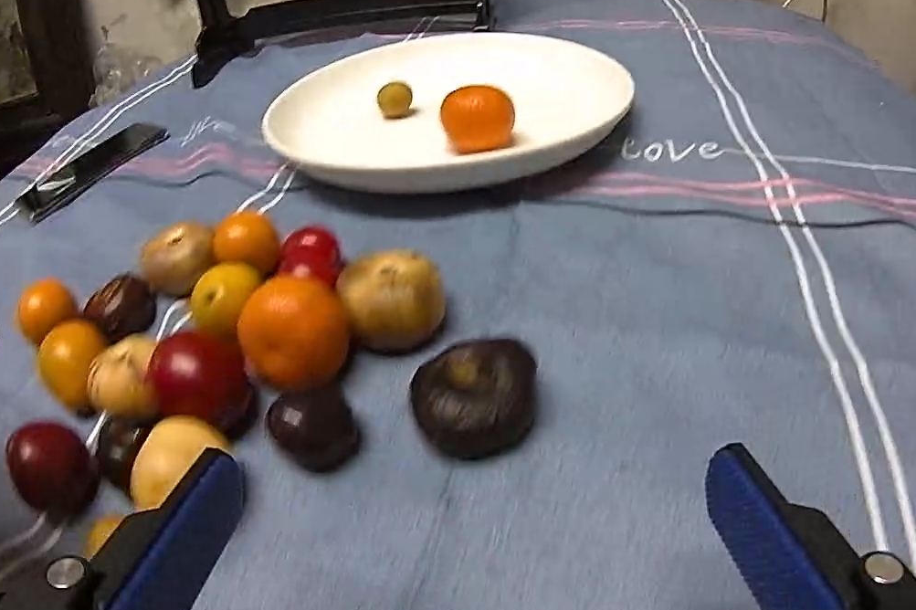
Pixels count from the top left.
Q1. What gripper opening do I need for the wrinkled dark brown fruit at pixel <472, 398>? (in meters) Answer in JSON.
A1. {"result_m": 0.042}

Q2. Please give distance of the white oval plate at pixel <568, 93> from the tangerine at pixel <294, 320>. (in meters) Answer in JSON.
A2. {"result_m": 0.288}

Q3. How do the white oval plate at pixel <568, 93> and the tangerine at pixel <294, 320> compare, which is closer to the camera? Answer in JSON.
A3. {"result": "tangerine"}

